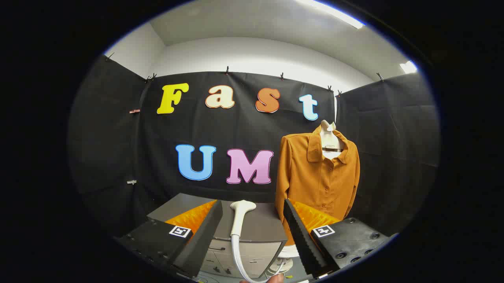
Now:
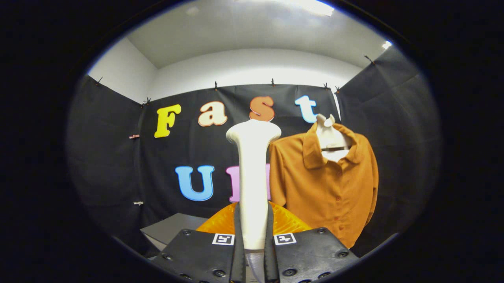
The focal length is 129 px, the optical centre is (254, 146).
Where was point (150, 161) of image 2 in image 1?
[149, 138]
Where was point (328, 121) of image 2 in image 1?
[330, 127]
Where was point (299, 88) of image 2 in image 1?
[305, 86]
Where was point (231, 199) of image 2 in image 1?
[228, 180]
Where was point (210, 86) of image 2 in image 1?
[222, 69]
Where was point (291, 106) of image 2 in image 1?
[295, 102]
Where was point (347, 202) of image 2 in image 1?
[333, 193]
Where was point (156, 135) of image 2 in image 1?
[158, 111]
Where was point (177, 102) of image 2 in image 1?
[185, 81]
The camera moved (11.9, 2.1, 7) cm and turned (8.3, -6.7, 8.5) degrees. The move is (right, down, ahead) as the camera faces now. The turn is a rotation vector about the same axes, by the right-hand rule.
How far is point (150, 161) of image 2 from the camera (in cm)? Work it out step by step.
In image 1: (149, 138)
Lens distortion: too large to triangulate
Depth ≈ 81.4 cm
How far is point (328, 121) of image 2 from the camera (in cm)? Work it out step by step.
In image 1: (330, 127)
Lens distortion: too large to triangulate
Depth ≈ 39.5 cm
